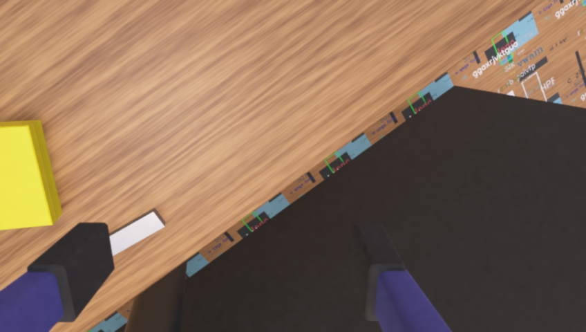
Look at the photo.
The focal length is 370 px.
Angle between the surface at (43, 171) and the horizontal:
90 deg
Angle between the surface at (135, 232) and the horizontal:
0 deg
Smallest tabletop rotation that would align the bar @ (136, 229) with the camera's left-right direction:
27 deg
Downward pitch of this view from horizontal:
68 deg
